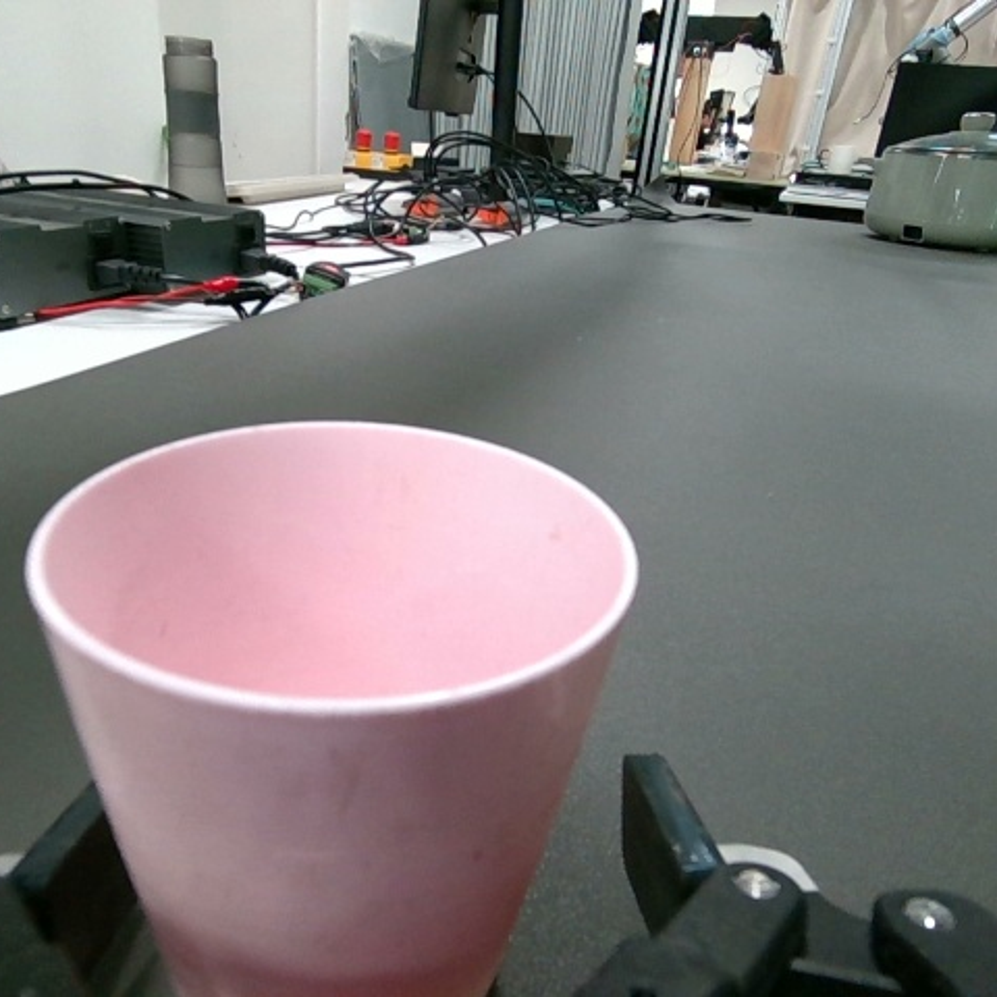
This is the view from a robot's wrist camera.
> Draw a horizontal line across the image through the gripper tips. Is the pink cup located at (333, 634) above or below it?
In the image, the pink cup located at (333, 634) is above the gripper tips.
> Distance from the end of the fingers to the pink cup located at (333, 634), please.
About 0.044 m from the pink cup located at (333, 634).
